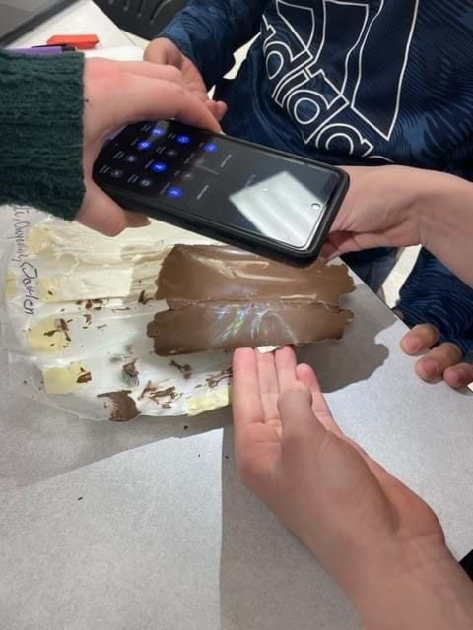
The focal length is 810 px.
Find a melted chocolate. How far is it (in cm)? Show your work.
Pixel: (244, 302)
Opposite edges: (158, 298), (353, 288)
Size in the image = √((353 − 158)² + (298 − 288)²) = 195 px
Physical size ≈ 13.3 cm
Depth = focal length × physical size ÷ size in the image = 810 × 13.3 ÷ 195 = 55.2 cm
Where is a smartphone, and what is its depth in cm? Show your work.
Pixel: (224, 188)
Opposite edges: (100, 155), (332, 218)
Size in the image = √((332 − 100)² + (218 − 155)²) = 240 px
Physical size ≈ 15.5 cm
Depth = focal length × physical size ÷ size in the image = 810 × 15.5 ÷ 240 = 52.3 cm
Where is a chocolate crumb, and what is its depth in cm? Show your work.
Pixel: (121, 406)
Opposite edges: (108, 392), (132, 418)
Size in the image = √((132 − 108)² + (418 − 392)²) = 35 px
Physical size ≈ 2.3 cm
Depth = focal length × physical size ÷ size in the image = 810 × 2.3 ÷ 35 = 53.2 cm
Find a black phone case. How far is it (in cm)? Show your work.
Pixel: (230, 232)
Opposite edges: (96, 181), (330, 226)
Size in the image = √((330 − 96)² + (226 − 181)²) = 238 px
Physical size ≈ 15.0 cm
Depth = focal length × physical size ÷ size in the image = 810 × 15.0 ÷ 238 = 51.1 cm
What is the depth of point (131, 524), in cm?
50.2
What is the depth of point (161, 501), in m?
0.509
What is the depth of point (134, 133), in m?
0.529
